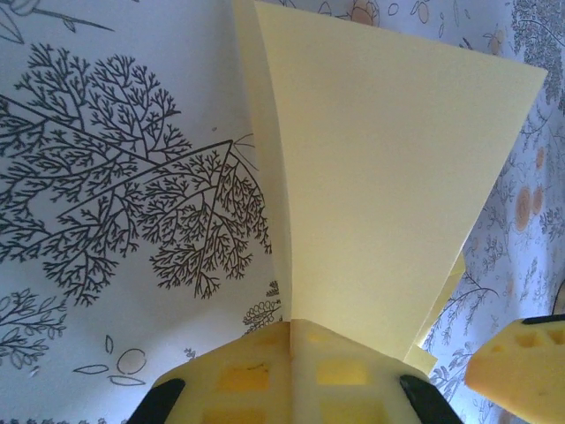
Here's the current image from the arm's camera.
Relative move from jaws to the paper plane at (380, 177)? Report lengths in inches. I can touch the paper plane at (380, 177) with my fingertips by moving 1.2 inches right, 1.2 inches up and 1.8 inches forward.
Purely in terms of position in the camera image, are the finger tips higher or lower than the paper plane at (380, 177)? In the camera image, the finger tips appear lower than the paper plane at (380, 177).
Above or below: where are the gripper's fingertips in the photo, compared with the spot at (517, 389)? In the photo, the gripper's fingertips are above the spot at (517, 389).
